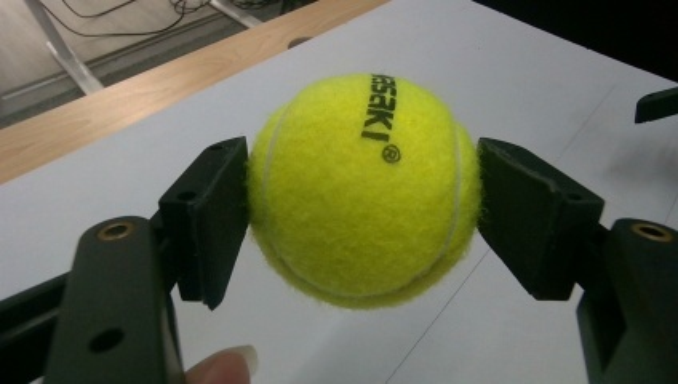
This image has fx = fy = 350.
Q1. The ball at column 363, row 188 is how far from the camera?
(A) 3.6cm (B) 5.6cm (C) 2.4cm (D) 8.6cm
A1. (D)

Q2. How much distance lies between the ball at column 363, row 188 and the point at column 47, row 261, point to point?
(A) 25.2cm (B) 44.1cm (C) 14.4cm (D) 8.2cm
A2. (A)

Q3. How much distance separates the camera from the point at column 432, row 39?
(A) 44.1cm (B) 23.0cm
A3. (A)

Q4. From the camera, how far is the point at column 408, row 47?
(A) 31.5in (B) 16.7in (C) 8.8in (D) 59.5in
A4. (B)

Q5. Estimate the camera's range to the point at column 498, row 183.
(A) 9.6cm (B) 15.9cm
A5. (A)

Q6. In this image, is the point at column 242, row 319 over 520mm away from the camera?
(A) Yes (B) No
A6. (B)

